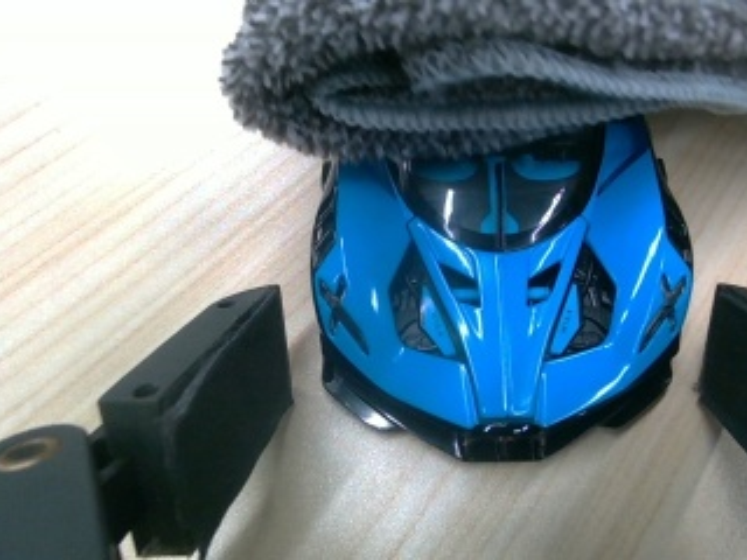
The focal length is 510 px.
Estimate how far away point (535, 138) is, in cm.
8.9
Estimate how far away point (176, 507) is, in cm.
6.1
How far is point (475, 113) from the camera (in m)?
0.07
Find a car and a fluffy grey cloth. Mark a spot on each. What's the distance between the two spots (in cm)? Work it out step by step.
Car: at (503, 262), depth ≈ 8.1 cm
Fluffy grey cloth: at (365, 78), depth ≈ 7.1 cm
Difference in the image plane ≈ 3.3 cm
Depth difference = 8.1 − 7.1 = 1.0 cm
Total distance = √(difference in the image plane² + depth difference²) = √(3.3² + 1.0²) = 3.4 cm
